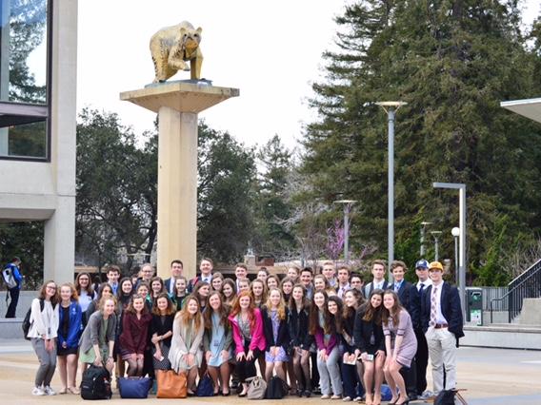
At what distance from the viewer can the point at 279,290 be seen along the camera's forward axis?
1784cm

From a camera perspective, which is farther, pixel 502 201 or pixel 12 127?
pixel 502 201

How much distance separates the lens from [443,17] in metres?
62.3

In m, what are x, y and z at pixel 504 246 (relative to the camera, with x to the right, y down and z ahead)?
(10.83, 2.05, 57.75)

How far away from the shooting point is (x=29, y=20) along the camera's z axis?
120 ft

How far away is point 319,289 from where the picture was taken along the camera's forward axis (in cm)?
1745

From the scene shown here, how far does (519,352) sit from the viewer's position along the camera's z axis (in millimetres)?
27780

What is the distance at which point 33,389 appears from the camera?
18104 millimetres

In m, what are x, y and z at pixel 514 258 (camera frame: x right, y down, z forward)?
(9.70, 2.21, 49.50)

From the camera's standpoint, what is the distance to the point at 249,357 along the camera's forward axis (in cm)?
1780

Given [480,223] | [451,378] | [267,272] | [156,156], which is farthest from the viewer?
[156,156]

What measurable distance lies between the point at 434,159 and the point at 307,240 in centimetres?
1668

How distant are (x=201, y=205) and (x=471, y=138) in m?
19.1

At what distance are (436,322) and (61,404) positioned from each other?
16.6 feet

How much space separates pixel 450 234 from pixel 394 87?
8550 mm

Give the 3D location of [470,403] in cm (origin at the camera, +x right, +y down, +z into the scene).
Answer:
(258, 261, 1615)

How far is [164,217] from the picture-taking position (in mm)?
30352

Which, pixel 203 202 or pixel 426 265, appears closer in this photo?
pixel 426 265

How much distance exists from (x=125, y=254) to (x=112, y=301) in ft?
196

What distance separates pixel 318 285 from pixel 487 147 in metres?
45.9

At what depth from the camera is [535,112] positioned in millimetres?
35134

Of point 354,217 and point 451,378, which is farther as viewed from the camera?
point 354,217

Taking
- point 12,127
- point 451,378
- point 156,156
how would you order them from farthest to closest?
point 156,156 → point 12,127 → point 451,378
